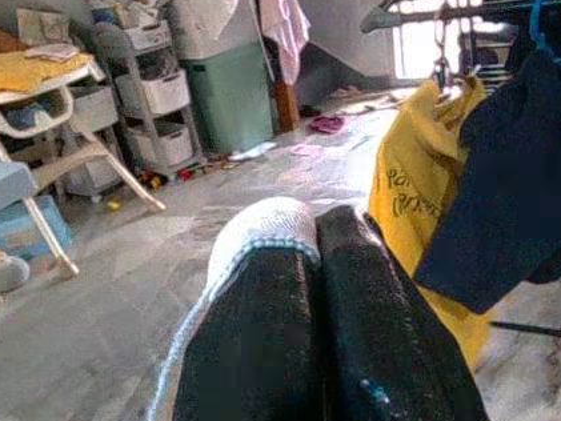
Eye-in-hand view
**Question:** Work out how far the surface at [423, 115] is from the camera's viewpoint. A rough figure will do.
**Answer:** 746 millimeters

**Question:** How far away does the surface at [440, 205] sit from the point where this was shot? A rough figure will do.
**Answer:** 753 millimeters

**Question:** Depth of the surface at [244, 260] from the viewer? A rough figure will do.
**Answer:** 68 millimeters

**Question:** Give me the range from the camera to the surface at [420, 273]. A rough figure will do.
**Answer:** 740 millimeters

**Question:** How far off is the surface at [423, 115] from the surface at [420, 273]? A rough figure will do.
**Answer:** 221 millimeters

